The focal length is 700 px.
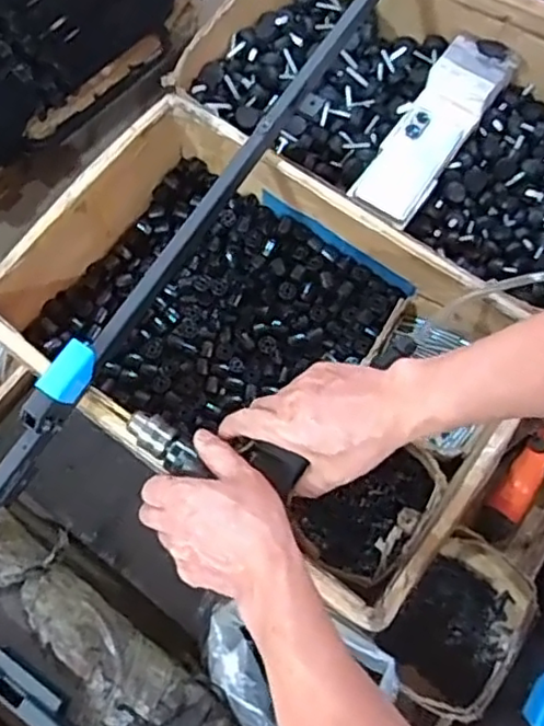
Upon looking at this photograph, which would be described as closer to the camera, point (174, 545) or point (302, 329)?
point (174, 545)

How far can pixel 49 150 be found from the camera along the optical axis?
1.69 metres

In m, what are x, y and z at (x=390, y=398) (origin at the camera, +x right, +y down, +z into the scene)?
(0.095, 0.027, 0.571)

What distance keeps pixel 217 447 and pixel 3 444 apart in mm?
399

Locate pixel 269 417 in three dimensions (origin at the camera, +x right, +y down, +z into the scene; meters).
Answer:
(-0.002, 0.045, 0.595)

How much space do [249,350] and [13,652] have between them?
39.9cm

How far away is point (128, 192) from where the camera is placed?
2.786 feet

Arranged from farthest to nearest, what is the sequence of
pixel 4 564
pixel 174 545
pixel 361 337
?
pixel 361 337 > pixel 4 564 > pixel 174 545

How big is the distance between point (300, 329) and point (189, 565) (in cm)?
35.2

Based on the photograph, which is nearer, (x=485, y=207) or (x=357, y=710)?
(x=357, y=710)

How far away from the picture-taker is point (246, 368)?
0.85 metres

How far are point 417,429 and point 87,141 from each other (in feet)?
4.78

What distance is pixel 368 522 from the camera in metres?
0.77

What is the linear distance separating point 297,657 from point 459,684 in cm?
37.9

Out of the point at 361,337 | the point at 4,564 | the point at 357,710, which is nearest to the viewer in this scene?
the point at 357,710

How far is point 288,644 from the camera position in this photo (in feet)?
1.63

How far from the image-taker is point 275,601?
517 mm

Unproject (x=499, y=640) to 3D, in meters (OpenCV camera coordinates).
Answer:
(0.246, 0.297, 0.790)

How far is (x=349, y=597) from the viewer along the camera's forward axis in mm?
640

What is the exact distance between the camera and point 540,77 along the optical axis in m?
0.88

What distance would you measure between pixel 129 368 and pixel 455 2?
2.031 feet

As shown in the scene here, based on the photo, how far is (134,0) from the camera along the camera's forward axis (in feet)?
5.65

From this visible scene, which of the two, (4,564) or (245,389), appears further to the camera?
(245,389)
